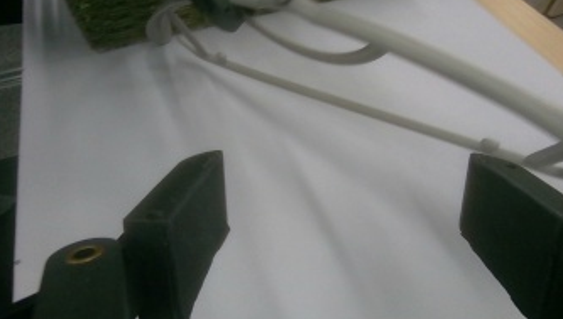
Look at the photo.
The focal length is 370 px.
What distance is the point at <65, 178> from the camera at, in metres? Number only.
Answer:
0.29
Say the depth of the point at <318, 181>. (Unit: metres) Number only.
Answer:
0.28
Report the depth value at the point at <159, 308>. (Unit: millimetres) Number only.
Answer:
73
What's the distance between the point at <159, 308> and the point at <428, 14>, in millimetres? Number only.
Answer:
436
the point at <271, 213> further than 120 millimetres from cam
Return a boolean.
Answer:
true
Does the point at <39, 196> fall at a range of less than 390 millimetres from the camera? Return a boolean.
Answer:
true
